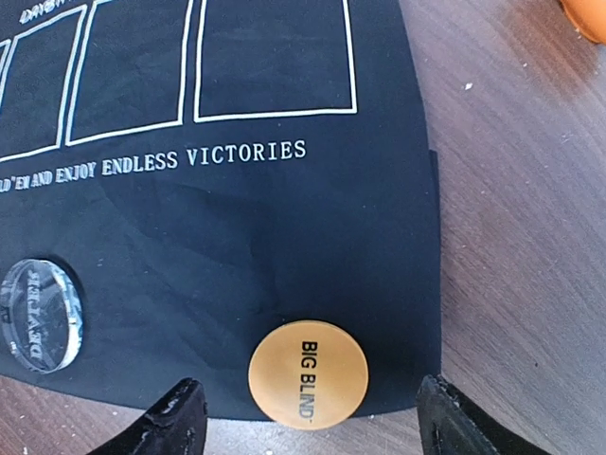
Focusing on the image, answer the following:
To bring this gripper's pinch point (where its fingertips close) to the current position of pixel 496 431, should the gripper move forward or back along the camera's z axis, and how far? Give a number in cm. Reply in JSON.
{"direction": "back", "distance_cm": 3.7}

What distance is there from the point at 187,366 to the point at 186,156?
0.303 ft

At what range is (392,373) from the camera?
0.127 metres

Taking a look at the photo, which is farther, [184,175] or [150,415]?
[184,175]

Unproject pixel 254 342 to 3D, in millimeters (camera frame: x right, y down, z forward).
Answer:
(-22, 49, 128)

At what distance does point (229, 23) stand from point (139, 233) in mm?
108

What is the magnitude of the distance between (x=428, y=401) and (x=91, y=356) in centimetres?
15.0

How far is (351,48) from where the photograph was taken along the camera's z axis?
13.1 centimetres

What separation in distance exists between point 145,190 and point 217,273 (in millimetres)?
50

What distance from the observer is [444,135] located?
0.143m

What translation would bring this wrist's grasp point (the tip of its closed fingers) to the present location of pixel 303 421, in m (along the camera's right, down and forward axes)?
(-0.003, 0.027, 0.026)

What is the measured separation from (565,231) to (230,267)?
180mm

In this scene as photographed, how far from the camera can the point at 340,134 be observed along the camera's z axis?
132 millimetres

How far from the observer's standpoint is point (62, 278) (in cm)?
12.7

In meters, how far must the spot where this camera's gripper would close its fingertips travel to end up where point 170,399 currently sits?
0.043

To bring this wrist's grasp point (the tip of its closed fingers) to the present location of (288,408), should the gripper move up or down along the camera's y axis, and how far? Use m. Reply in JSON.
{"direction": "down", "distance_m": 0.021}

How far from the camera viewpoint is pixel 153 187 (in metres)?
0.132

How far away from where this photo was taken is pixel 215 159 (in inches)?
5.19

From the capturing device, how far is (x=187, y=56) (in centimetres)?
13.3

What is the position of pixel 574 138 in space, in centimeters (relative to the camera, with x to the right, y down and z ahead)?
(16.6, -5.4, 14.7)

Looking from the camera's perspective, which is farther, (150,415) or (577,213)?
(577,213)

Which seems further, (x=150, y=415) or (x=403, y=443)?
(x=403, y=443)

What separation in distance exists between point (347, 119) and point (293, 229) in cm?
5.2

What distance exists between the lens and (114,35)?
0.133 m

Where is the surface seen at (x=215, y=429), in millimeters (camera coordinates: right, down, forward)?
(-44, 99, 130)
